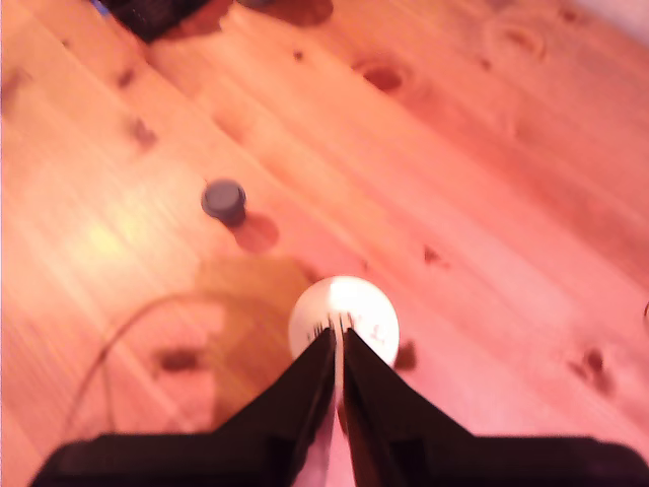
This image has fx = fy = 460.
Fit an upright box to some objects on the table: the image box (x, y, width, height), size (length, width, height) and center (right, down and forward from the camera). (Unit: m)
1. dark round object: [202, 180, 44, 46]; [0.033, 0.028, 0.050]; [-0.081, -0.030, 0.396] m

